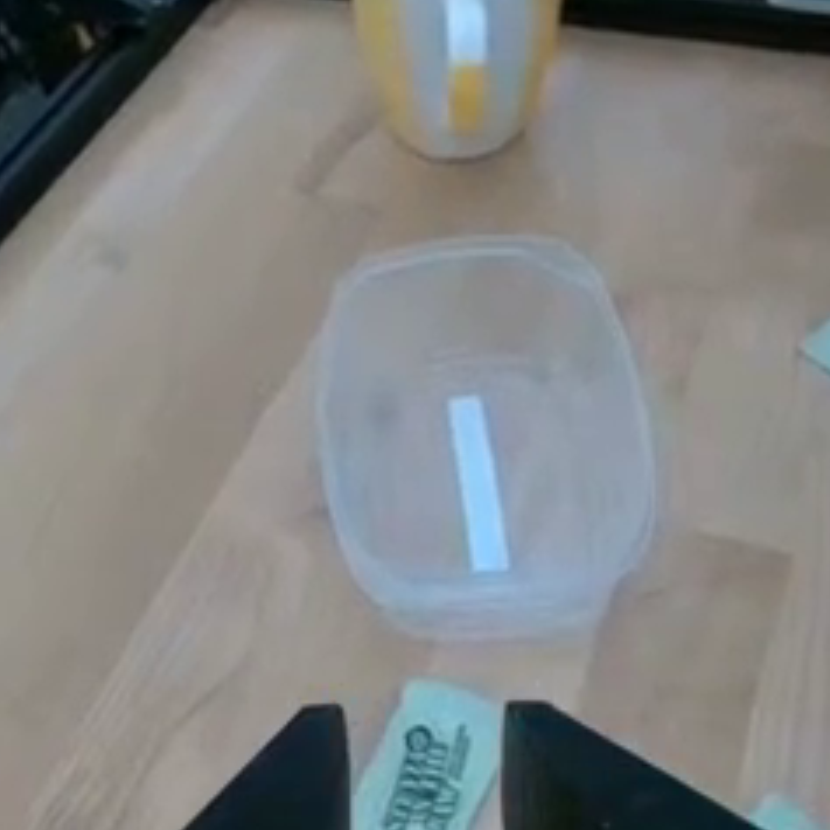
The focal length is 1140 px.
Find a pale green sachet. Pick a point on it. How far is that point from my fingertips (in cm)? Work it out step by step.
Where the fingertips would meet: pixel (416, 738), depth: about 11.0 cm
Pale green sachet: pixel (429, 775), depth: about 32.4 cm
Ahead = object depth - fingertip depth = 32.4 - 11.0 = 21.4 cm
Right of the fingertips: about 2.4 cm
Down from the fingertips: about 4.8 cm
Distance = sqrt(ahead^2 + right^2 + down^2) = sqrt(21.4^2 + 2.4^2 + 4.8^2) = 22.1 cm
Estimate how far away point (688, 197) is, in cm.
46.2
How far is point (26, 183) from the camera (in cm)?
50.6
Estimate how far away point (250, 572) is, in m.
0.377
